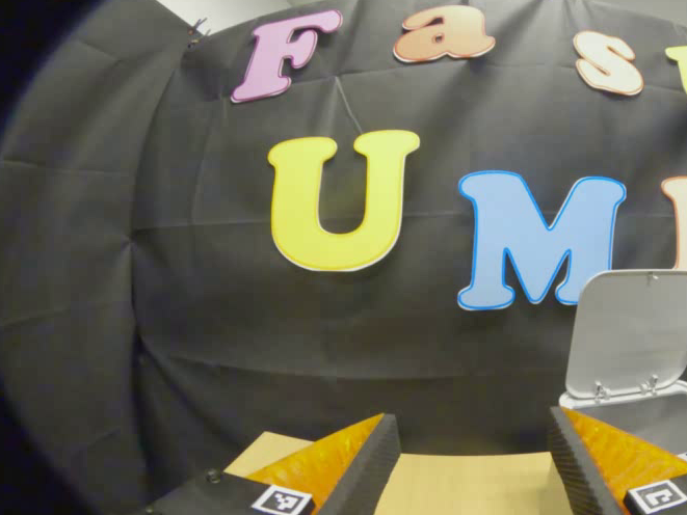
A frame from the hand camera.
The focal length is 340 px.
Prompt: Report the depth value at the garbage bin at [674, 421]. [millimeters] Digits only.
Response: 237

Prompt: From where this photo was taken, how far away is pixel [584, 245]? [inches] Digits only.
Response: 21.9

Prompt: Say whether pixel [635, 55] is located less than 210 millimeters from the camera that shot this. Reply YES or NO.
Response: NO

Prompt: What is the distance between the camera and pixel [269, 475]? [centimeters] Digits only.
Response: 8.7

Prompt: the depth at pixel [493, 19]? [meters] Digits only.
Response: 0.638

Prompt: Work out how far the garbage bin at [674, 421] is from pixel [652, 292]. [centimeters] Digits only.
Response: 24.2

